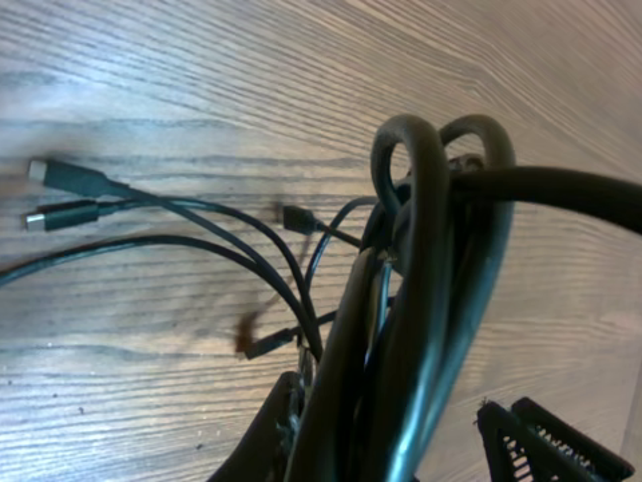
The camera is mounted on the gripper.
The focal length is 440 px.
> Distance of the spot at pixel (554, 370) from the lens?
55.7 cm
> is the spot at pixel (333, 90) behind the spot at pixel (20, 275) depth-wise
yes
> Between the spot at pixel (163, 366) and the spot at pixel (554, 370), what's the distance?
51.0 cm
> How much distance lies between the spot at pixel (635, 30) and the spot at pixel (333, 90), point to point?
49.3 cm
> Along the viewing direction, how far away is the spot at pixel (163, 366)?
24.2 cm
